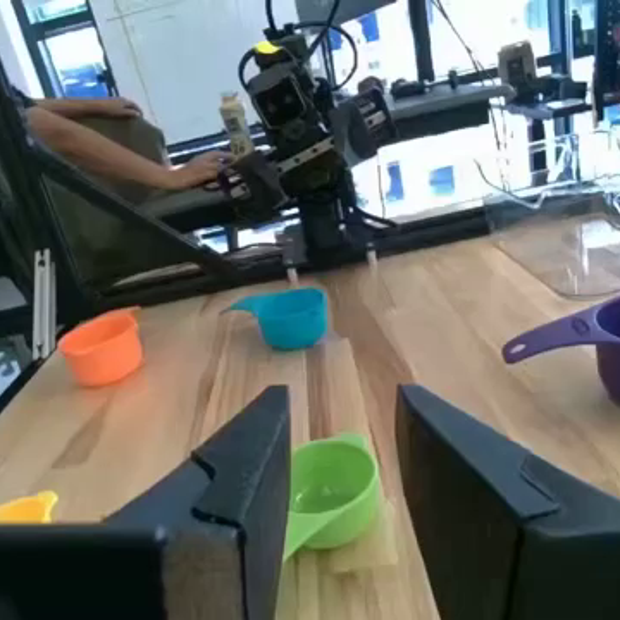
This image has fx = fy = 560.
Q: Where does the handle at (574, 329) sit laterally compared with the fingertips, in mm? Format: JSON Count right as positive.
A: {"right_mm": 172}
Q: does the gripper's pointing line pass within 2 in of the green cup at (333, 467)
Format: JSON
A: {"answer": false}
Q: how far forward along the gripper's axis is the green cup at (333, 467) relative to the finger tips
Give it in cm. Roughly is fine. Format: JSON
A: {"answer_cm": 20}
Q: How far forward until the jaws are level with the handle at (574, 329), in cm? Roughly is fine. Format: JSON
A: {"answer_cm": 25}
